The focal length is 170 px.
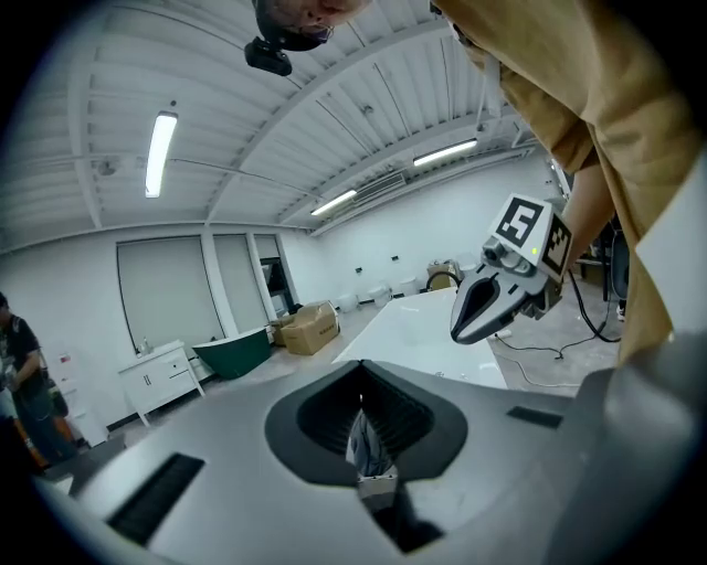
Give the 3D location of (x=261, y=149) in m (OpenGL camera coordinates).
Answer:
(-1.142, 1.573, -1.509)

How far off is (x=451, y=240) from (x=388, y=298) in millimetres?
2099

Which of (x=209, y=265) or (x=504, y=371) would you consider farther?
(x=209, y=265)

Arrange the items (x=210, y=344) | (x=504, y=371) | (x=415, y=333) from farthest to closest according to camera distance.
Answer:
1. (x=210, y=344)
2. (x=415, y=333)
3. (x=504, y=371)

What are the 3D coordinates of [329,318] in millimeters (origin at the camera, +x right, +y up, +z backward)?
(-482, -633, -2824)

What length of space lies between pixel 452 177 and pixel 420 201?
972 mm

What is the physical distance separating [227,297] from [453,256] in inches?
196.26

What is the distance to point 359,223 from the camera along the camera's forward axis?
4.491 meters

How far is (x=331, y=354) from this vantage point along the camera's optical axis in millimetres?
2234

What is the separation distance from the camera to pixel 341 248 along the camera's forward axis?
4865mm

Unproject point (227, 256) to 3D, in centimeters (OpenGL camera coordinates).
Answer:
(-264.7, 51.4, -286.8)

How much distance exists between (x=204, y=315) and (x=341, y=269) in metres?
3.612

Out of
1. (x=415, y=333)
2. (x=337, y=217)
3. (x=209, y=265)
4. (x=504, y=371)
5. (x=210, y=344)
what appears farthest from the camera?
(x=337, y=217)

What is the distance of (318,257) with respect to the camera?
500.6 centimetres

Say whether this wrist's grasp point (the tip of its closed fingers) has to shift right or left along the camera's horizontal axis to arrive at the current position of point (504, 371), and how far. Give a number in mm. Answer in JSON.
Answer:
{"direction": "right", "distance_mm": 1110}

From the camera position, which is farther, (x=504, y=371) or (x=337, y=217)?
(x=337, y=217)

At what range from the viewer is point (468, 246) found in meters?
3.477

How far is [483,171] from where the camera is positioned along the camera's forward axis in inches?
114.95

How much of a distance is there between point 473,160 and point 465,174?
0.429 meters

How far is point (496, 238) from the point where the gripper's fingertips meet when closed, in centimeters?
20.7

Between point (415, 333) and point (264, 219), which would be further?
point (264, 219)

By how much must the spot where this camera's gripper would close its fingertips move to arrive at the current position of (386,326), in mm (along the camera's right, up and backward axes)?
(243, -340, -1333)

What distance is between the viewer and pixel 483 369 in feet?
1.541

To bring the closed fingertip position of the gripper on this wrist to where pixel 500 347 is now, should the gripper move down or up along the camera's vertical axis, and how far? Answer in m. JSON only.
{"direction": "down", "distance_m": 0.540}

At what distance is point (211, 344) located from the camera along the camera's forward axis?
6.274ft

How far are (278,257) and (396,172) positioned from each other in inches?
131.96

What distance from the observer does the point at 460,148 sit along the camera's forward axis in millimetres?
2119
